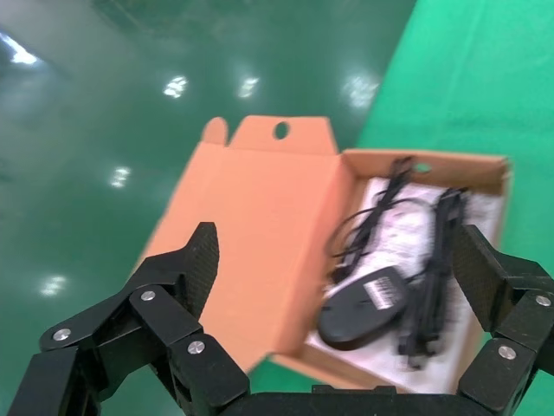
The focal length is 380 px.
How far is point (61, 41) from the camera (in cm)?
102.1
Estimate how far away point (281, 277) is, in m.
0.394
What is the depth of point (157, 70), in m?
0.762
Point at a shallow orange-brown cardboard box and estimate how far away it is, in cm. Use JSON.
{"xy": [277, 188], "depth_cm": 44.9}
